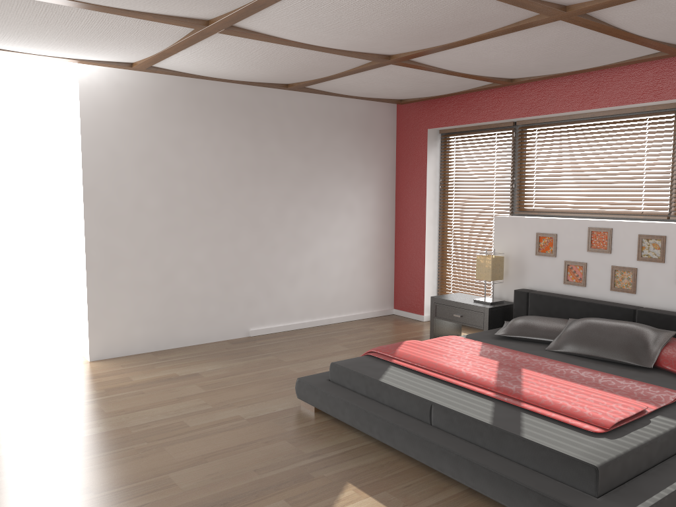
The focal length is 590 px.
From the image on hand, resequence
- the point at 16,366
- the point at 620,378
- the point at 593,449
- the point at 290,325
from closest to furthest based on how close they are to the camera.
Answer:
1. the point at 593,449
2. the point at 620,378
3. the point at 16,366
4. the point at 290,325

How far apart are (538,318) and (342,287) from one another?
243 centimetres

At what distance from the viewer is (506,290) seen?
546 cm

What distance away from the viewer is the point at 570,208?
5183mm

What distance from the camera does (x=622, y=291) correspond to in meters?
4.56

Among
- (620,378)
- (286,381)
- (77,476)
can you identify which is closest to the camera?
(77,476)

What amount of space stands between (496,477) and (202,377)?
258 cm

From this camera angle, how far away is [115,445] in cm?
326

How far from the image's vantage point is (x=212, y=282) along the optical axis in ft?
18.0

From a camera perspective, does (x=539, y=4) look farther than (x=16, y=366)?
No

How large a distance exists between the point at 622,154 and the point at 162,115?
3903 millimetres

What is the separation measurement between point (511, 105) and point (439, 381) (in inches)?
121

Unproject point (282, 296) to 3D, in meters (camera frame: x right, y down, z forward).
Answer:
(-0.57, 0.43, 5.96)

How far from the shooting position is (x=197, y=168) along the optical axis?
5.30 meters

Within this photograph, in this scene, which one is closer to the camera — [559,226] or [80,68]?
[80,68]

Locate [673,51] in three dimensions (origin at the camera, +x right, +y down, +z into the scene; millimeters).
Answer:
(2256, -1356, 3935)

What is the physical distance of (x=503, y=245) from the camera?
17.9 feet

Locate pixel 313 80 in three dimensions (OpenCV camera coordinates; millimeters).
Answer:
(-212, -1481, 5004)

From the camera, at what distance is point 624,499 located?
234 cm

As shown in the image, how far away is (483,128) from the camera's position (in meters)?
5.89

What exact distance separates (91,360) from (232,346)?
120 cm

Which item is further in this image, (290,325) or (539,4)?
(290,325)

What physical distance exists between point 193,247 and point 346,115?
220 centimetres
